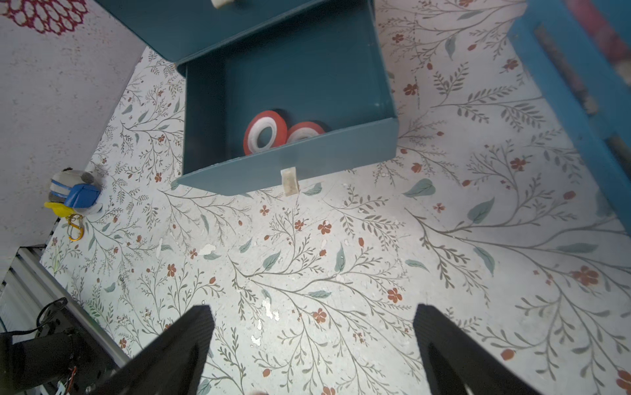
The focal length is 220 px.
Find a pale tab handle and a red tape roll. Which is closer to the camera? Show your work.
Pale tab handle: pixel (288, 173), depth ≈ 19.2 cm
Red tape roll: pixel (268, 119), depth ≈ 23.1 cm
Comparison: 19.2 < 23.1
Answer: pale tab handle
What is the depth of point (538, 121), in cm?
23.5
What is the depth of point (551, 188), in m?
0.219
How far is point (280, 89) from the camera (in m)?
0.249
